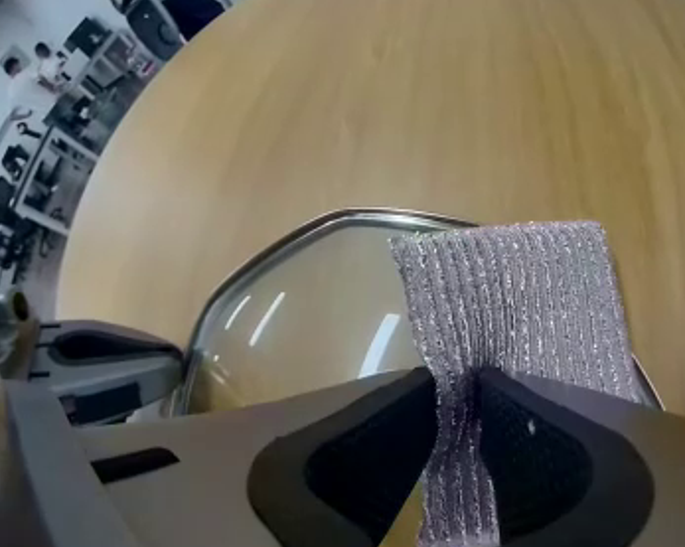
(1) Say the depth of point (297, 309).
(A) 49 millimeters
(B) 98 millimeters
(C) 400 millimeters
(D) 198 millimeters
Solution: (D)
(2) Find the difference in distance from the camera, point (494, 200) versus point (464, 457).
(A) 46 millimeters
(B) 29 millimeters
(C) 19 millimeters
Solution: (A)
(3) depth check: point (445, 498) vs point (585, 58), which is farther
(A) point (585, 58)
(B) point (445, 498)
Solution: (A)
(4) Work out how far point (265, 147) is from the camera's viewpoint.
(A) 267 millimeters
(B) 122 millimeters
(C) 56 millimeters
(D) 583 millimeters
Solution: (A)
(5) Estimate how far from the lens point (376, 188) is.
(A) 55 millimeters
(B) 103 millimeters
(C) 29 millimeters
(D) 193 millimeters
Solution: (D)
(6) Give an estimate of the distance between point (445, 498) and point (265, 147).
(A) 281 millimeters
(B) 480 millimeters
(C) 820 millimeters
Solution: (A)
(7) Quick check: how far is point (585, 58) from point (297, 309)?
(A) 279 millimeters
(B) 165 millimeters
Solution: (A)
